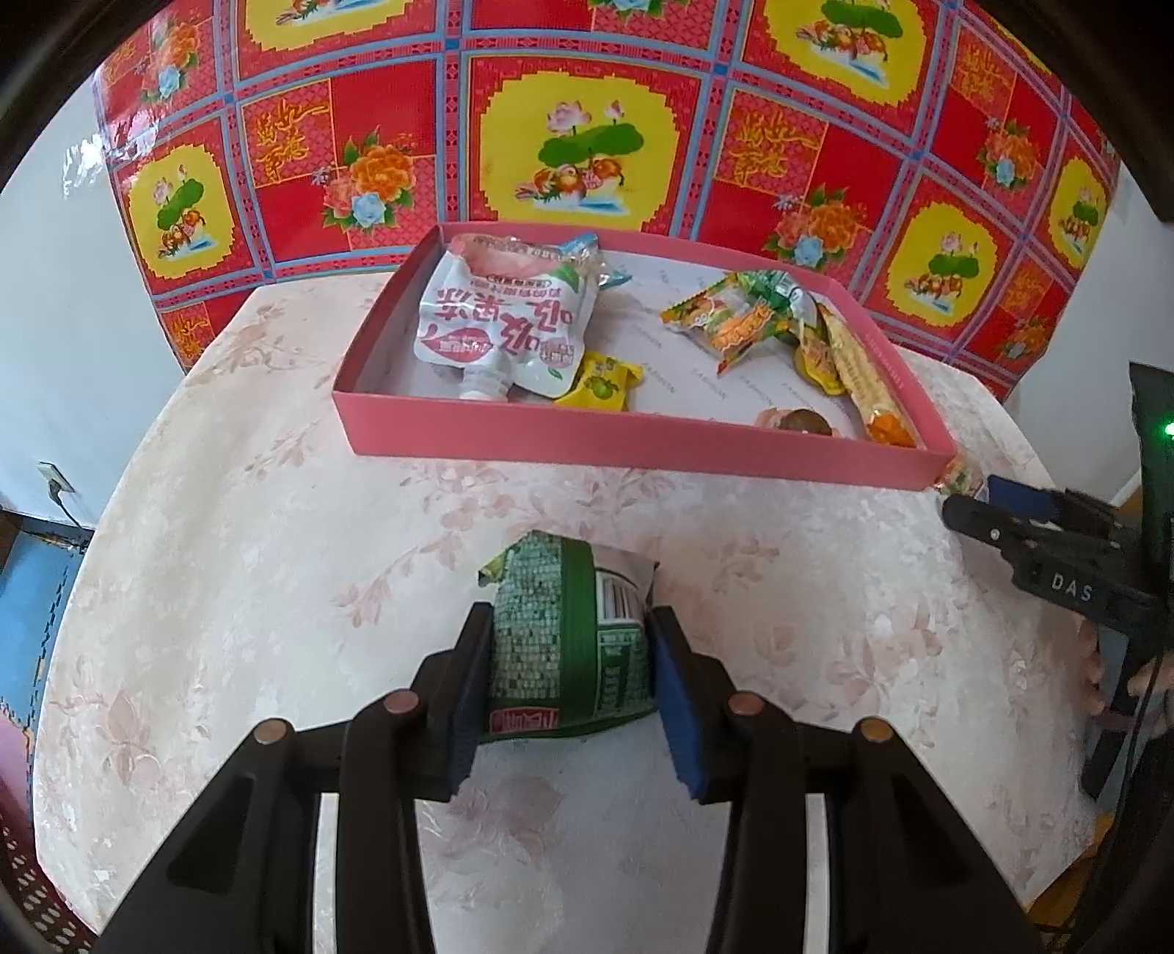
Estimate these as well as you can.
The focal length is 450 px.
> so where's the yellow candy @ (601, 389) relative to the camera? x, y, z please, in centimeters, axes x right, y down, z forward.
(1.2, -4.3, 16.8)
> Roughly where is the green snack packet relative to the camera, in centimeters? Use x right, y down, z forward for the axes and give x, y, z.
(0.1, 3.7, 9.4)
